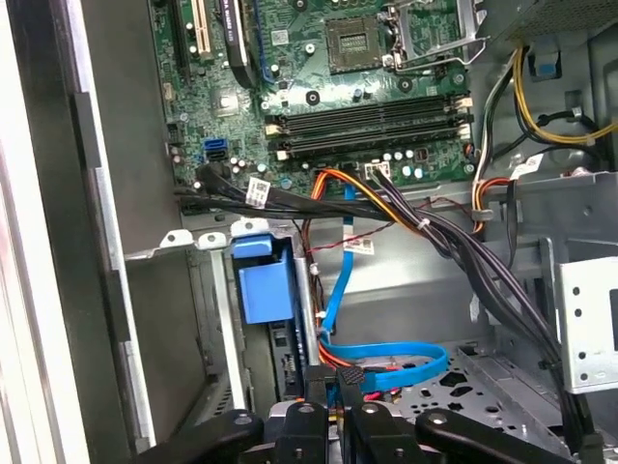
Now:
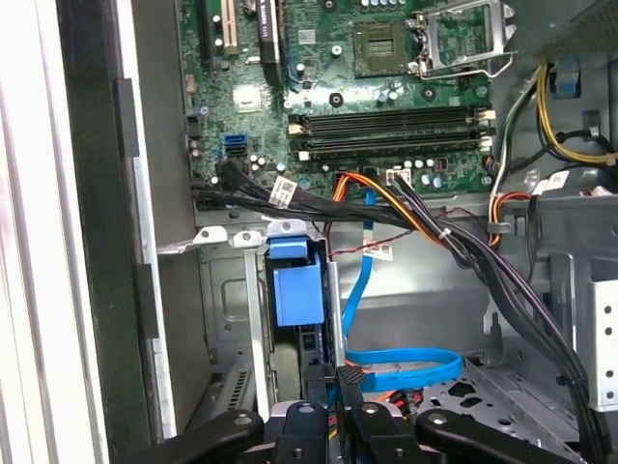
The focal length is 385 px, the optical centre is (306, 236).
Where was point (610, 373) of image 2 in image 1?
[583, 354]
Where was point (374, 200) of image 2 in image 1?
[353, 195]
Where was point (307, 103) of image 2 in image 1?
[284, 103]
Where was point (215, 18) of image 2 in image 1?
[188, 26]
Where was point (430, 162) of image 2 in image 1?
[409, 154]
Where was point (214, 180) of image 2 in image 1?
[197, 185]
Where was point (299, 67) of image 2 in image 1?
[274, 67]
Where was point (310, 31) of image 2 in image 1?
[283, 31]
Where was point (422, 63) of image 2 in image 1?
[396, 55]
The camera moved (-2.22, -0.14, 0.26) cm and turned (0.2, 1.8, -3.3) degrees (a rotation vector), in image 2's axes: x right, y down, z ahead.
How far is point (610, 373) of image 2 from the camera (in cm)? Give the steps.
Same point in image 1: (583, 354)
Lens distortion: small
Without the rotation = (583, 354) rotated by (-0.2, -1.8, 3.3) degrees = (558, 368)
Disparity in x = 558 - 610 = -52 px
Pixels from centre = 558 - 306 = 252 px
Depth = (focal length * move right - pixels from centre * move ahead) / disparity = (385 * (-2.22) - 252 * 0.26) / (-52) = (-854.7 - 65.52) / (-52) = -920.22 / (-52) = 17.7 cm
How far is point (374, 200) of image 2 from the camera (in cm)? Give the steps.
Same point in image 1: (353, 195)
Lens distortion: small
Without the rotation = (353, 195) rotated by (-0.2, -1.8, 3.3) degrees = (343, 199)
Disparity in x = 343 - 374 = -31 px
Pixels from centre = 343 - 306 = 37 px
Depth = (focal length * move right - pixels from centre * move ahead) / disparity = (385 * (-2.22) - 37 * 0.26) / (-31) = (-854.7 - 9.62) / (-31) = -864.32 / (-31) = 27.9 cm
